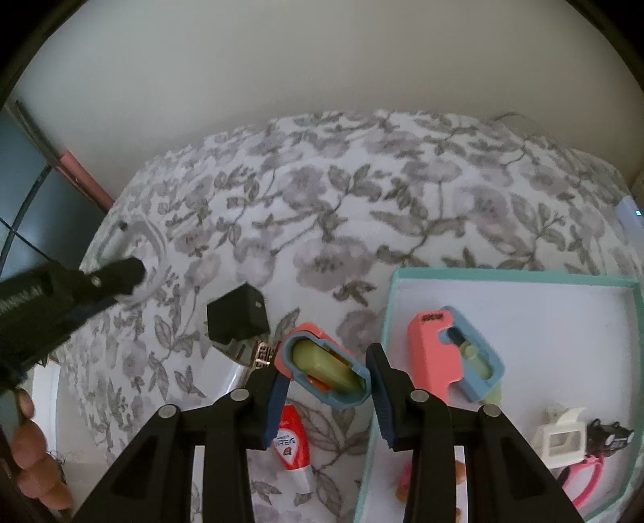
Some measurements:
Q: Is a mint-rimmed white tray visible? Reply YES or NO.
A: YES
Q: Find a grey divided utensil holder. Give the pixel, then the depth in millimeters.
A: Not in frame
